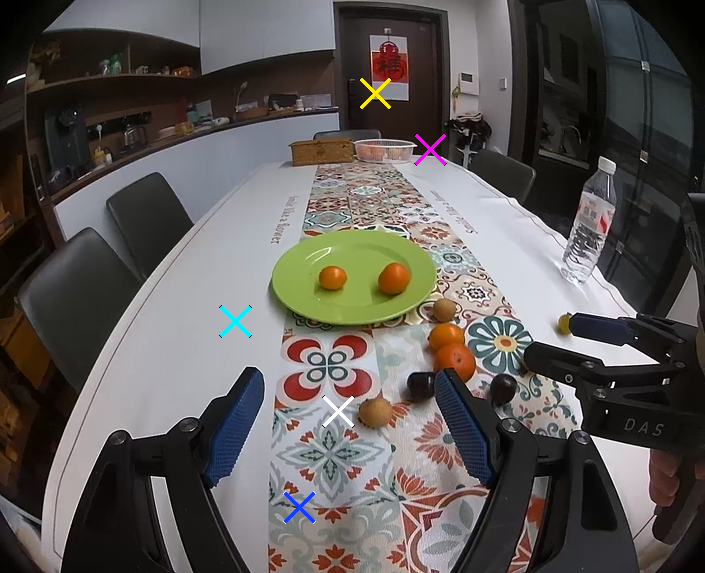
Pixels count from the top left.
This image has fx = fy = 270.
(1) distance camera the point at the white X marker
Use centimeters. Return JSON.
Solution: {"estimate_cm": 22.4}
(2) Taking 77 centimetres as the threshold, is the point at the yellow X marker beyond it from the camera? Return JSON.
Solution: {"estimate": true}
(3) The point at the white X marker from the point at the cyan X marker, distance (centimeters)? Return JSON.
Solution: {"estimate_cm": 17.8}
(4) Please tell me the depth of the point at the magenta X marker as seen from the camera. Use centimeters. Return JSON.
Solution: {"estimate_cm": 221.9}
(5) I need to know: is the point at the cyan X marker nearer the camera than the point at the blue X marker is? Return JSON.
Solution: {"estimate": false}
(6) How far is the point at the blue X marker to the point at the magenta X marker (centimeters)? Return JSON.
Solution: {"estimate_cm": 272.6}
